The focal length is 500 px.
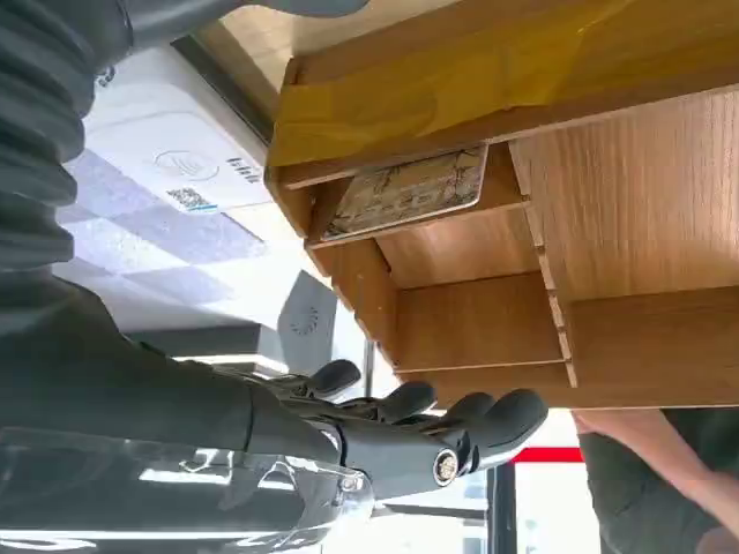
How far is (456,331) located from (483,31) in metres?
0.156

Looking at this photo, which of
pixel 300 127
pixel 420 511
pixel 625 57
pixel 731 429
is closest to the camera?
pixel 625 57

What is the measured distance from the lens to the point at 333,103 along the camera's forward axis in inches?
8.28

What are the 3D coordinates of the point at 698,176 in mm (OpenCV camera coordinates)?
(144, -45, 207)

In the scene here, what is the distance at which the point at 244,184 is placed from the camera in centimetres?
28.7

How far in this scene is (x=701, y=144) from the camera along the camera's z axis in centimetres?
19.7

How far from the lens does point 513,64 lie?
173 millimetres

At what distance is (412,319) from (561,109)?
0.163 metres

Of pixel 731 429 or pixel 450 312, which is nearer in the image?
pixel 450 312

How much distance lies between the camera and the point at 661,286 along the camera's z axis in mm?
255

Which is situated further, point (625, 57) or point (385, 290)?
point (385, 290)

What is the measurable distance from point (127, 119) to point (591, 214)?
0.732 ft

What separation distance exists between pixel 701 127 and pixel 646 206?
0.139ft

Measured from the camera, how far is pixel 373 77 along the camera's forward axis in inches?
8.11

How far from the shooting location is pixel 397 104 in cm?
19.4

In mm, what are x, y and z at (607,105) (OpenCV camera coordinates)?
(75, -54, 152)

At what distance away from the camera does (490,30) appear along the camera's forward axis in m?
0.184

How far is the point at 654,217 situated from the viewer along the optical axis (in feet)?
0.746

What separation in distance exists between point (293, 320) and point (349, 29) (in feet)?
4.109

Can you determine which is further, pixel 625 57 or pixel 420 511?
pixel 420 511

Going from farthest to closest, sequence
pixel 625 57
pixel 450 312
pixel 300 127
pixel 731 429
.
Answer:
pixel 731 429, pixel 450 312, pixel 300 127, pixel 625 57

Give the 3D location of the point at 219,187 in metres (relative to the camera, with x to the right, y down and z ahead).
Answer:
(-0.084, -0.051, 0.292)

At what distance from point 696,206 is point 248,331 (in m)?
3.221
